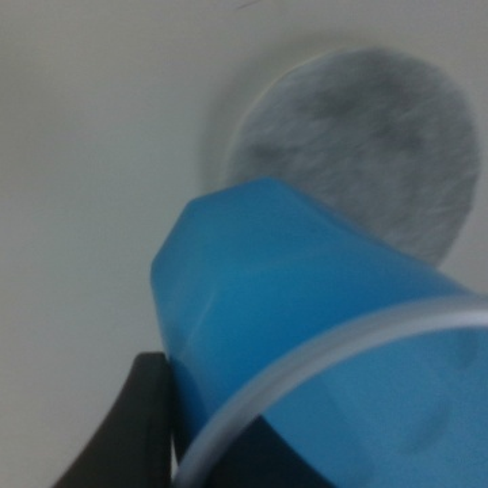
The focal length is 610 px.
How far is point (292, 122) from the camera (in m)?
0.231
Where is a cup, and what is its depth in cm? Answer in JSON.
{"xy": [298, 312], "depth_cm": 17.3}
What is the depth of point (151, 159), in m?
0.220
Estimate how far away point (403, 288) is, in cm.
20.7
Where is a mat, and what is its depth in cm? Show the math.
Position in the image: (366, 136)
Endpoints: (262, 96), (475, 181)
Size in pixels = √((475 - 262)² + (181 - 96)²) = 229 px
Real size ≈ 8.9 cm
Distance from the camera = focal length · real size / size in pixels = 610 · 8.9 / 229 = 23.7 cm
